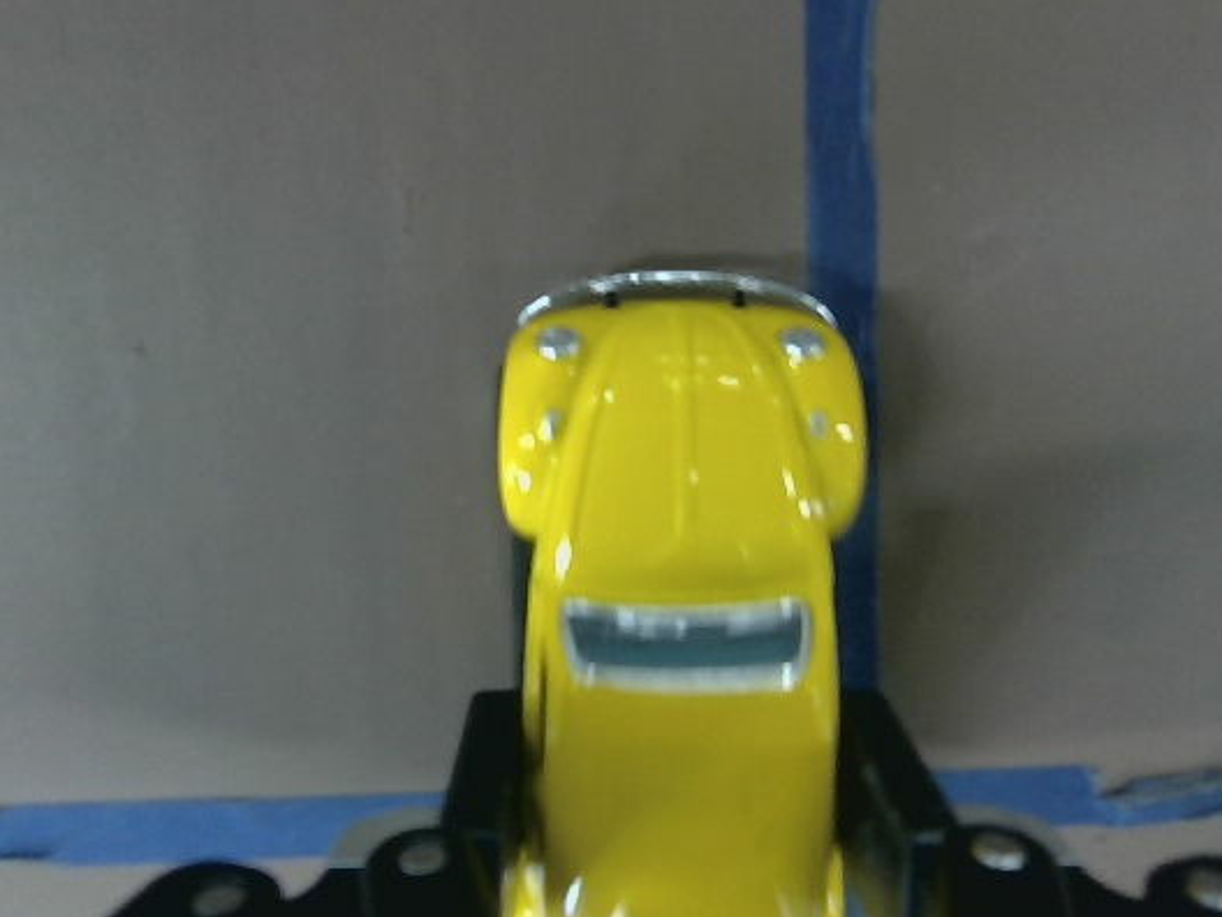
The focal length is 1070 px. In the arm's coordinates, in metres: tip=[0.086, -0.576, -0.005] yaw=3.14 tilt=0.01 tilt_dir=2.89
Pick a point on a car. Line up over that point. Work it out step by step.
Car: at (683, 406)
Spot straight below the gripper: (675, 741)
Error right in the picture ≈ 0.000 m
Error up in the picture ≈ 0.056 m
Picture right, in the arm's axes = (cos(yaw), sin(yaw)) = (cos(3.14), sin(3.14)) = (-1.000, 0.002)
Picture up, in the arm's axes = (-sin(yaw), cos(yaw)) = (-0.002, -1.000)
Move = error right × picture right + error up × picture up = 0.000 × (-1.000, 0.002) + 0.056 × (-0.002, -1.000) = (0.000, -0.056) m
Target = tip + move = (0.086, -0.576) + (0.000, -0.056) = (0.086, -0.632) m
Length of the move = √(0.000² + (-0.056)²) = 0.056 m
Lined up to begin with (within 0.02 m)? 0.056 ≥ 0.02, so no
